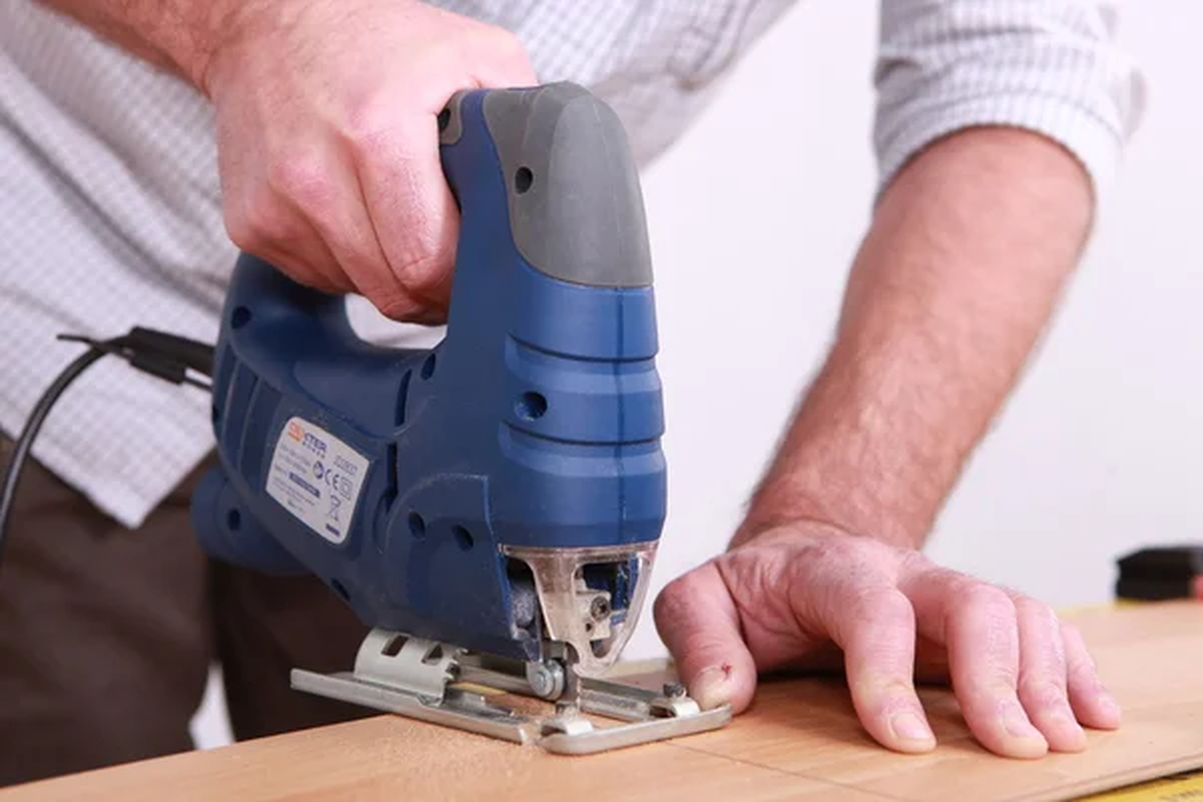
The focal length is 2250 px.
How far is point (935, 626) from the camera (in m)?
0.754
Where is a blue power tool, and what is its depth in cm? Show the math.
Pixel: (470, 440)
Endpoints: (446, 722), (506, 91)
Size in the image = √((506 − 446)² + (722 − 91)²) = 634 px
Physical size ≈ 20.0 cm
Distance = focal length × physical size ÷ size in the image = 2250 × 20.0 ÷ 634 = 71.0 cm
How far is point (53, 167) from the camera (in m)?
0.978
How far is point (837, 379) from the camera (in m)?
0.958
